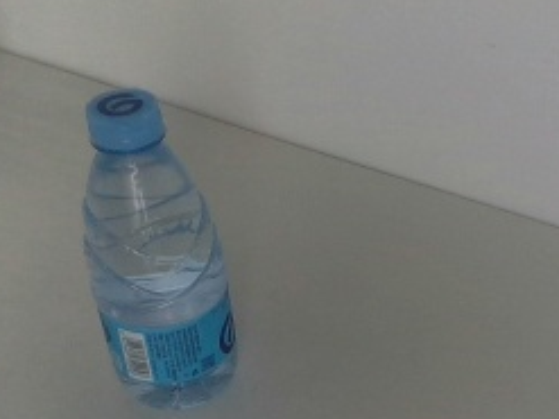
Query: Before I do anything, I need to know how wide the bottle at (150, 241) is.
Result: The real width of the bottle at (150, 241) is roughly 0.061 meters.
